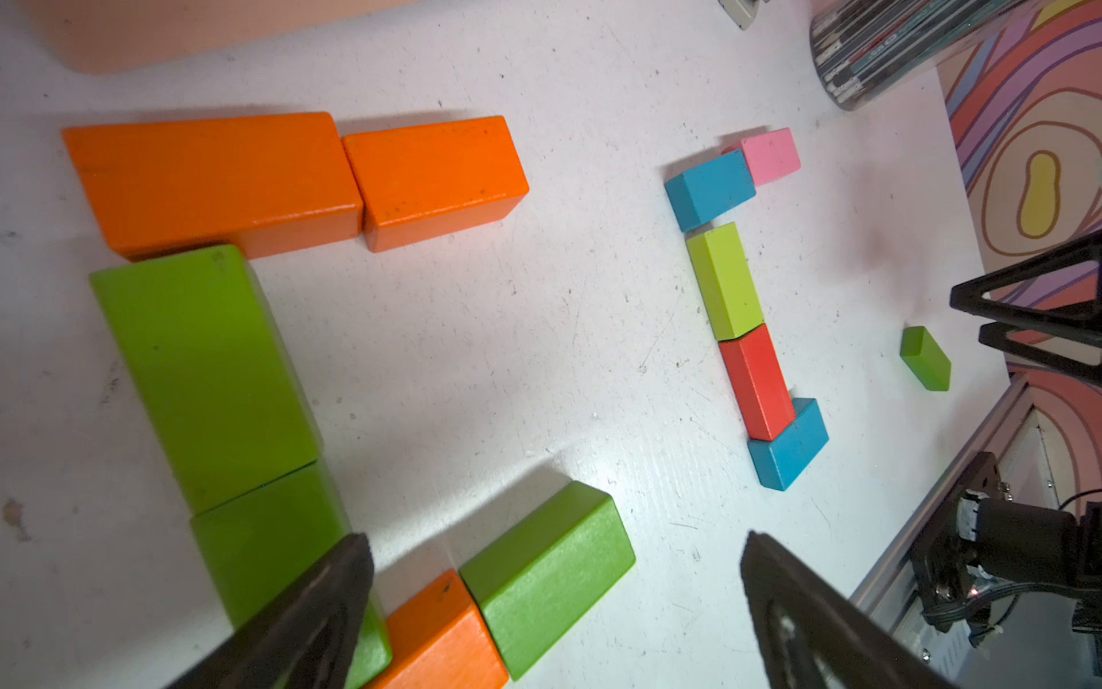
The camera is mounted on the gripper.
<question>Estimate the actual length of the green block at <548, 573>. Answer in millimetres. No need to be exact.</question>
<answer>59</answer>
<question>Could you estimate how far the orange block at <441, 638> is from the camera? Answer in millimetres. No need to be exact.</question>
<answer>117</answer>
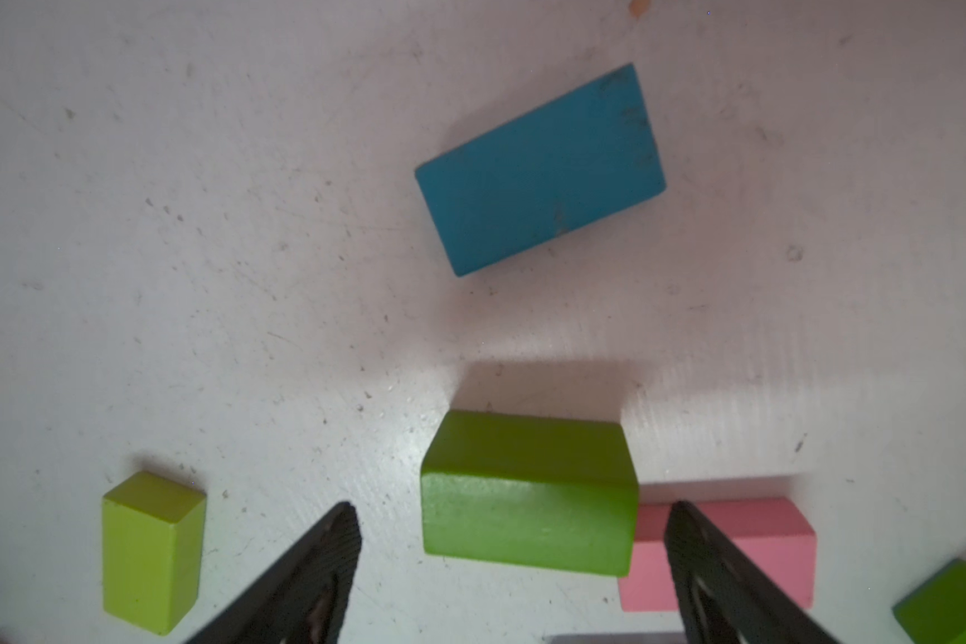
<question>Estimate the actual length of the blue block at <541, 169>. Answer in millimetres. No need to be exact.</question>
<answer>60</answer>
<question>Could you estimate how far the blue block at <541, 169> is from the camera? Answer in millimetres. No need to be exact.</question>
<answer>97</answer>
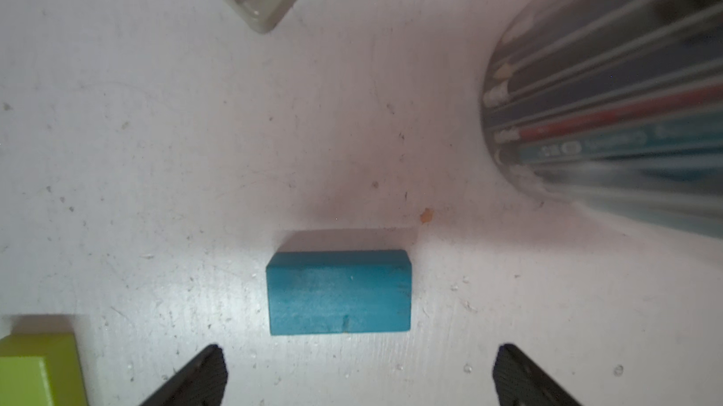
<question>Could you estimate how far the blue block is from the camera? Answer in millimetres. No need to be exact.</question>
<answer>123</answer>
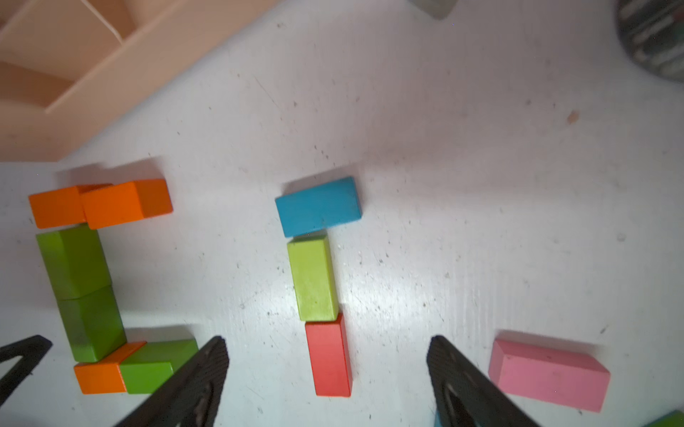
<question>Could you estimate how far the red block at <330, 356> is from the camera? Answer in millimetres. No need to be exact.</question>
<answer>191</answer>
